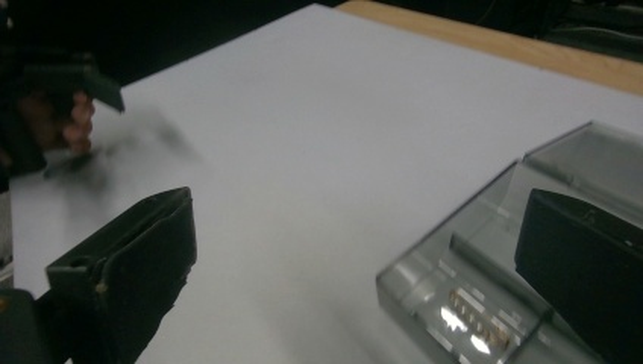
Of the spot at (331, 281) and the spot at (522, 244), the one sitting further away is the spot at (331, 281).
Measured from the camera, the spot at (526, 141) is 27.6 centimeters away.
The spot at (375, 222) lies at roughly 24.4 centimeters from the camera.
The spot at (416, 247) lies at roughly 17.3 centimeters from the camera.
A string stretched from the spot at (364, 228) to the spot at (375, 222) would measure 0.9 centimeters.
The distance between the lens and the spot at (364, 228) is 24.2 centimeters.
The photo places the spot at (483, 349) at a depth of 17.6 centimeters.
